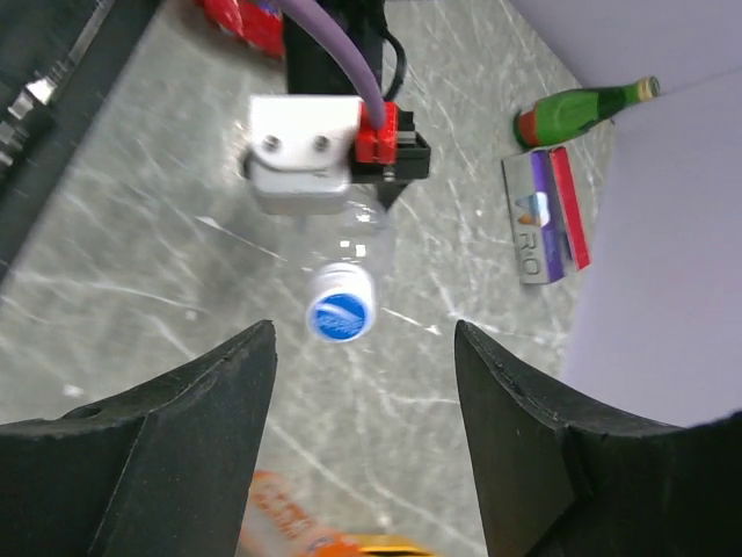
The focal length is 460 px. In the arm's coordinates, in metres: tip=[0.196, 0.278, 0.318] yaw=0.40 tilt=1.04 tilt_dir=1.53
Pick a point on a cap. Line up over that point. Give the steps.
Cap: pixel (339, 315)
Going straight down, the gripper lands at: (169, 300)
Offset right in the image ≈ 0.021 m
Offset up in the image ≈ 0.002 m
Image right, in the arm's axes = (cos(yaw), sin(yaw)) = (cos(0.40), sin(0.40)) = (0.921, 0.389)
Image up, in the arm's axes = (-sin(yaw), cos(yaw)) = (-0.389, 0.921)
Move = offset right × image right + offset up × image up = 0.021 × (0.921, 0.389) + 0.002 × (-0.389, 0.921) = (0.019, 0.010) m
Goal = tip + move = (0.196, 0.278) + (0.019, 0.010) = (0.215, 0.288) m
Length of the move = √(0.019² + 0.010²) = 0.021 m
Lined up before moving (within 0.02 m)? 0.021 ≥ 0.02, so no
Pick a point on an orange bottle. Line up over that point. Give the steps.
Orange bottle: pixel (277, 521)
Going straight down, the gripper lands at: (169, 300)
Offset right in the image ≈ 0.060 m
Offset up in the image ≈ -0.170 m
Image right, in the arm's axes = (cos(yaw), sin(yaw)) = (cos(0.40), sin(0.40)) = (0.921, 0.389)
Image up, in the arm's axes = (-sin(yaw), cos(yaw)) = (-0.389, 0.921)
Move = offset right × image right + offset up × image up = 0.060 × (0.921, 0.389) + (-0.170) × (-0.389, 0.921) = (0.121, -0.133) m
Goal = tip + move = (0.196, 0.278) + (0.121, -0.133) = (0.317, 0.145) m
Length of the move = √(0.121² + (-0.133)²) = 0.180 m
Lined up before moving (within 0.02 m)? 0.180 ≥ 0.02, so no
